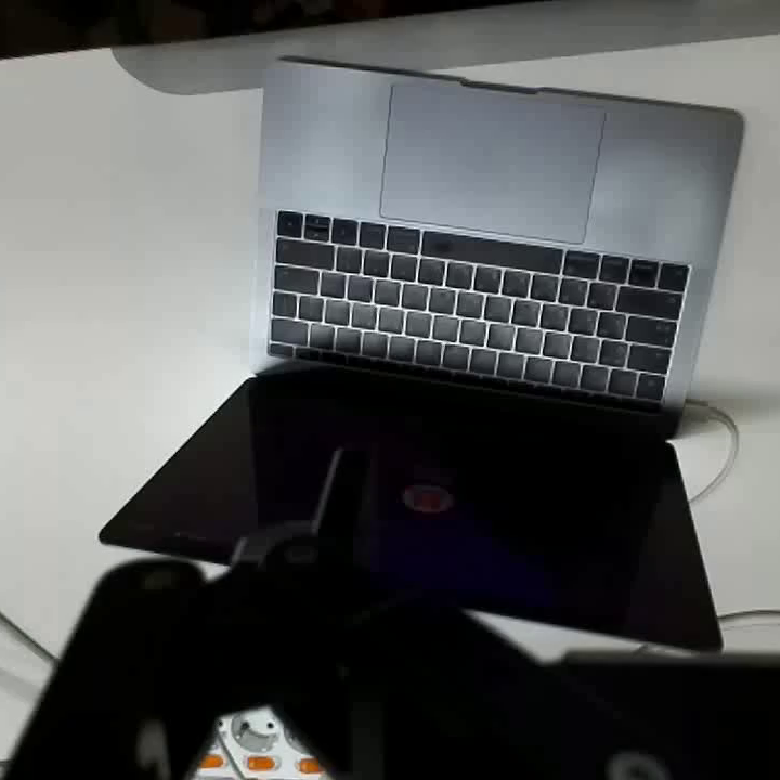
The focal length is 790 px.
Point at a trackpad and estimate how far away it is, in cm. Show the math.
Location: (490, 150)
Edge pixels: (387, 146), (593, 175)
Span in pixels = √((593 − 387)² + (175 − 146)²) = 208 px
Real span ≈ 13.3 cm
Depth = focal length × real span / span in pixels = 790 × 13.3 / 208 = 50.5 cm
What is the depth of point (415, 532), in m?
0.42
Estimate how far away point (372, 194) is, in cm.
52.4
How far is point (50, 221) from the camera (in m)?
0.56
